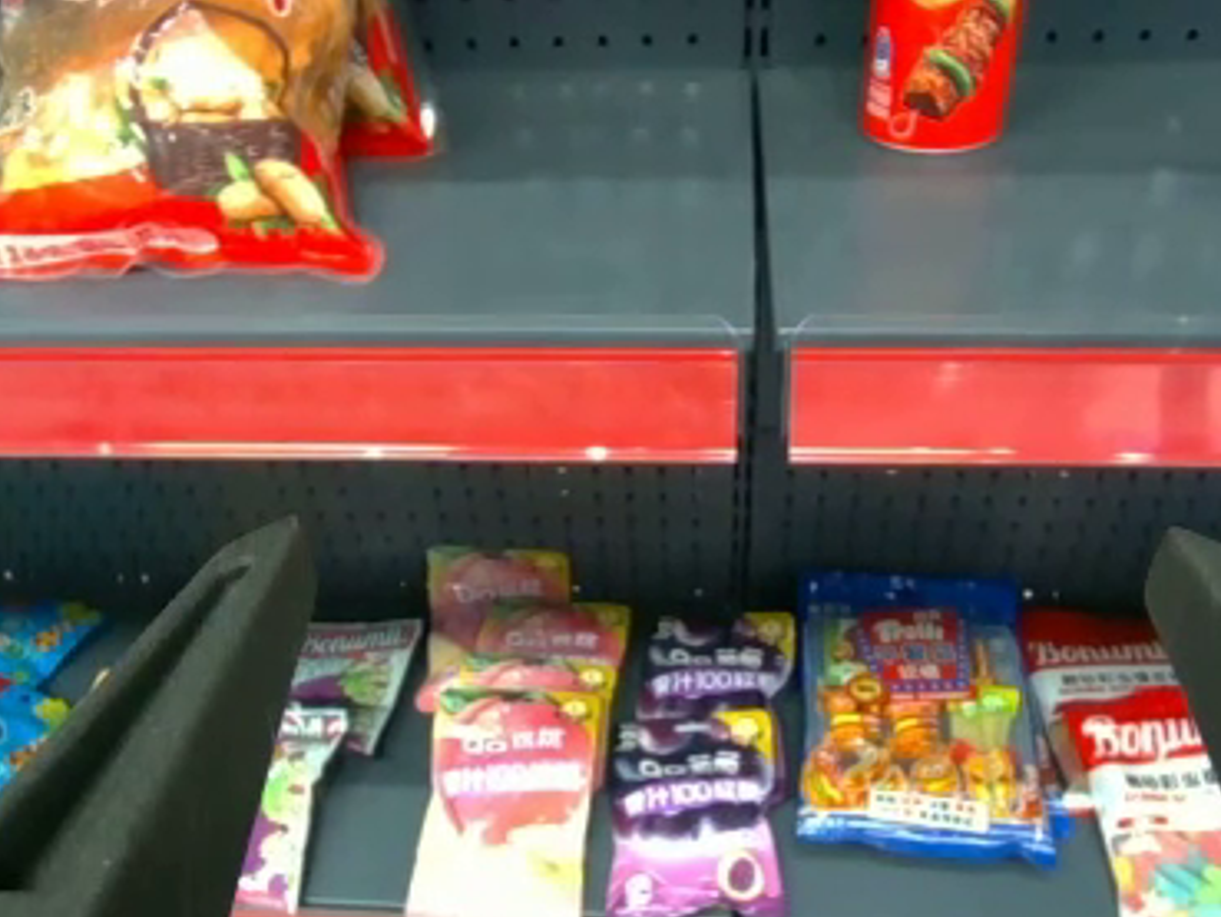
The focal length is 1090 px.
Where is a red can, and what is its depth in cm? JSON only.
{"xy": [941, 44], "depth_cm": 46.2}
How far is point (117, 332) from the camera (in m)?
0.393
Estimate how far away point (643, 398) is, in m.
0.382
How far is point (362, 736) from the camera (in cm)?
75.9
